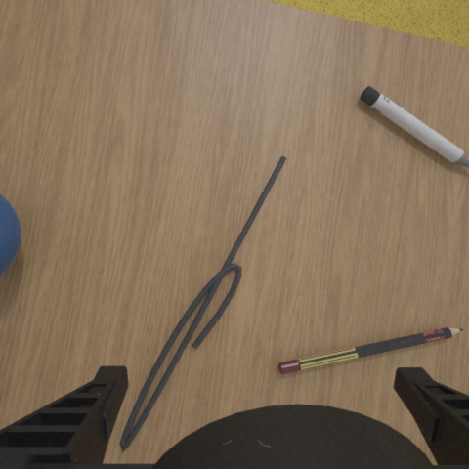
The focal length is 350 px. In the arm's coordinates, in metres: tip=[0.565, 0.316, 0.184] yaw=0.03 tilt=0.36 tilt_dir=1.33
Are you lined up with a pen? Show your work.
Pen: pixel (415, 127)
Going straight down, the gripper lands at: (226, 322)
Offset right in the image ~ 0.136 m
Offset up in the image ~ 0.139 m
Image right, in the arm's axes = (cos(yaw), sin(yaw)) = (cos(0.03), sin(0.03)) = (1.000, 0.030)
Image up, in the arm's axes = (-sin(yaw), cos(yaw)) = (-0.030, 1.000)
Move = offset right * image right + offset up * image up = 0.136 * (1.000, 0.030) + 0.139 * (-0.030, 1.000) = (0.132, 0.143) m
Target = tip + move = (0.565, 0.316) + (0.132, 0.143) = (0.697, 0.459) m
Distance to move = sqrt(0.132**2 + 0.143**2) = 0.195 m
Lined up (within 0.02 m)? 0.195 >= 0.02, so no
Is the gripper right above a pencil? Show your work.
Pencil: pixel (365, 350)
Going straight down, the gripper lands at: (226, 322)
Offset right in the image ~ 0.096 m
Offset up in the image ~ -0.019 m
Image right, in the arm's axes = (cos(yaw), sin(yaw)) = (cos(0.03), sin(0.03)) = (1.000, 0.030)
Image up, in the arm's axes = (-sin(yaw), cos(yaw)) = (-0.030, 1.000)
Move = offset right * image right + offset up * image up = 0.096 * (1.000, 0.030) + (-0.019) * (-0.030, 1.000) = (0.097, -0.016) m
Target = tip + move = (0.565, 0.316) + (0.097, -0.016) = (0.662, 0.300) m
Distance to move = sqrt(0.097**2 + (-0.016)**2) = 0.098 m
Lined up (within 0.02 m)? 0.098 >= 0.02, so no
